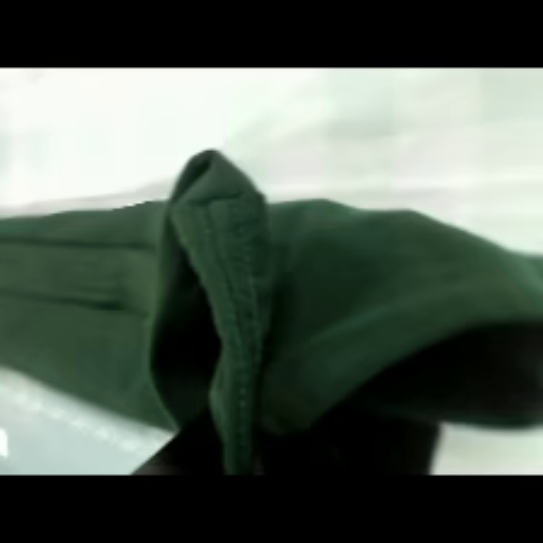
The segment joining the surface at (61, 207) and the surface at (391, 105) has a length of 29.5 centimetres.
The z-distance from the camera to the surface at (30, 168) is 48.9 centimetres.
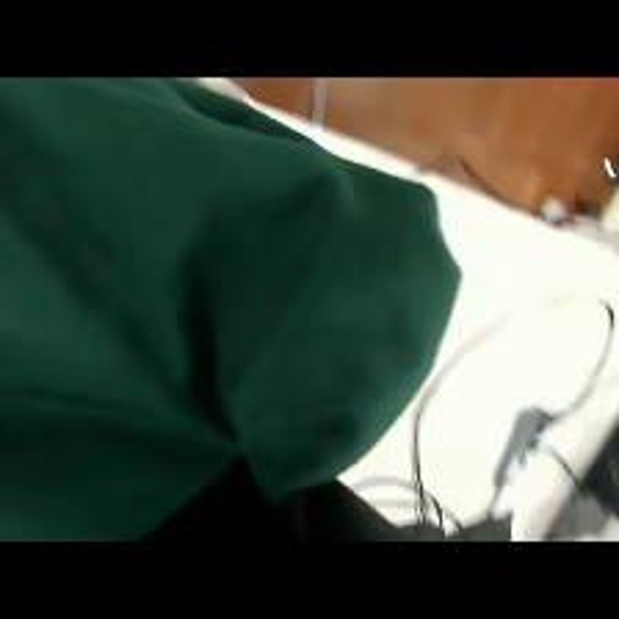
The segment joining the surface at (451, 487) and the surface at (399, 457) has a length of 10.0 centimetres.
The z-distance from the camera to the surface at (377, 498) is 66.4 centimetres.
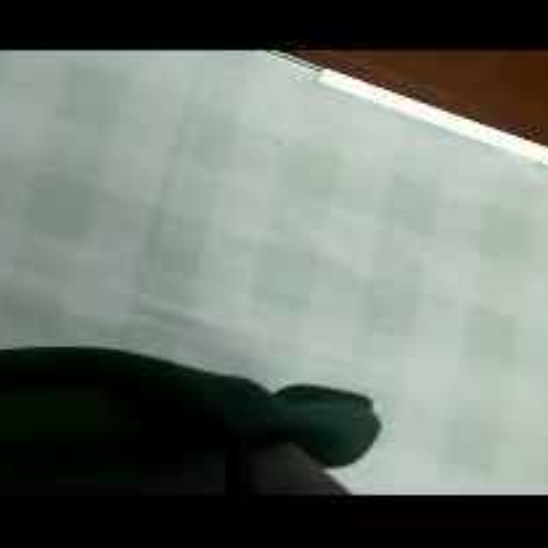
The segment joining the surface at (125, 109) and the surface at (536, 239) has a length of 33.1 centimetres.
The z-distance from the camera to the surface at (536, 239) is 49.9 centimetres.
